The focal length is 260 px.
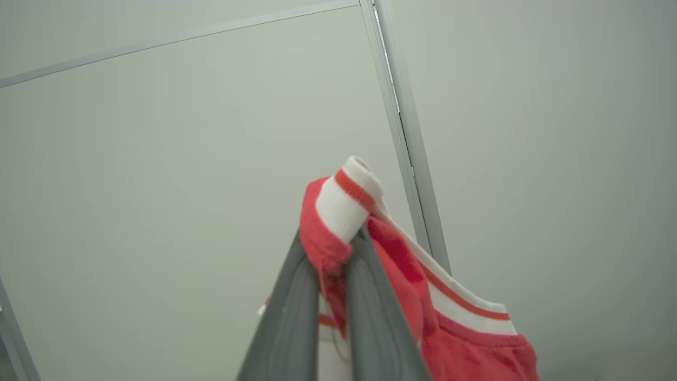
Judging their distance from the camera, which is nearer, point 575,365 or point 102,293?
point 102,293

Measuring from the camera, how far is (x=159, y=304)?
0.489 meters

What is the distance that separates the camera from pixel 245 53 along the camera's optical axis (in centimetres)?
48.7

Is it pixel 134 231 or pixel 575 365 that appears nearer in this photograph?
pixel 134 231

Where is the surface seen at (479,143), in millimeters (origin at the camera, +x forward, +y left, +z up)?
(506, -282, 79)

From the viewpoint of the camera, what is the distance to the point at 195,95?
48.3 cm

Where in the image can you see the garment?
(349, 196)

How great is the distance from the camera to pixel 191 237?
1.603 feet

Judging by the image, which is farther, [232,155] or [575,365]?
[575,365]

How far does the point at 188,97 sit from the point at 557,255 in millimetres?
811

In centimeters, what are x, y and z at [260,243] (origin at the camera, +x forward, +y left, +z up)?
(49.7, 14.9, -11.7)

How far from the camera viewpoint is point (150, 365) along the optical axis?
1.615 ft

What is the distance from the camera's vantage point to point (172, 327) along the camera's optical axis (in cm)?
49.2

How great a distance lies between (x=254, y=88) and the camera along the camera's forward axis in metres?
0.489

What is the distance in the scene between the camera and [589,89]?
1.656ft

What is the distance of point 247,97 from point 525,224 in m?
0.610

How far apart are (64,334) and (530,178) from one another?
98.7 centimetres

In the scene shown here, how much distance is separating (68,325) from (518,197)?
3.071ft
